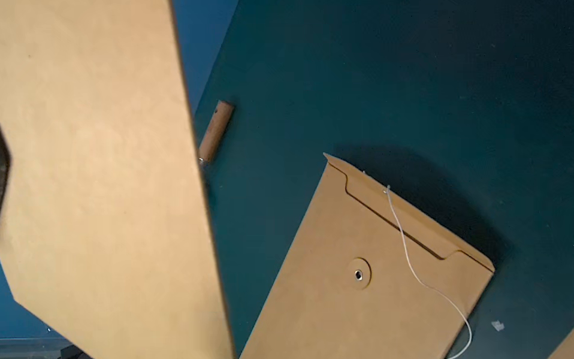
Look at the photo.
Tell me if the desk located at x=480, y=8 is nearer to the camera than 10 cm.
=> No.
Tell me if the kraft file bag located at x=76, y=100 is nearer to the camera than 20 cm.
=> Yes.
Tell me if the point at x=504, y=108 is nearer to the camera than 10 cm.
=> No.
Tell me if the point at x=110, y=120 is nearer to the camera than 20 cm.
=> Yes.
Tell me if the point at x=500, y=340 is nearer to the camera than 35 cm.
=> Yes.
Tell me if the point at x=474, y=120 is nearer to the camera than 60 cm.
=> Yes.
